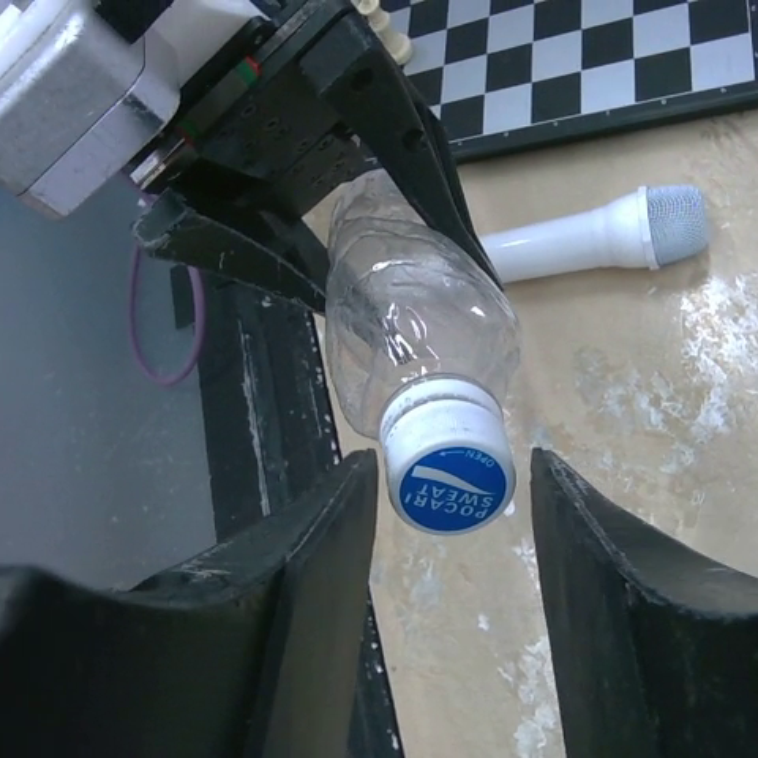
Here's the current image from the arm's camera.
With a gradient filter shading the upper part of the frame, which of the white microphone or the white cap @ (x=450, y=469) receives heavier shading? the white microphone
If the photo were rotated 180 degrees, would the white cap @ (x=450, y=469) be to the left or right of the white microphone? right
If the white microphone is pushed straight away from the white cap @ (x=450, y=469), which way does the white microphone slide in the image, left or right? right
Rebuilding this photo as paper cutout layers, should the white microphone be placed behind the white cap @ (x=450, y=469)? yes
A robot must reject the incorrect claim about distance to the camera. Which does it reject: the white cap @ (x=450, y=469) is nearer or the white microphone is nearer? the white microphone is nearer
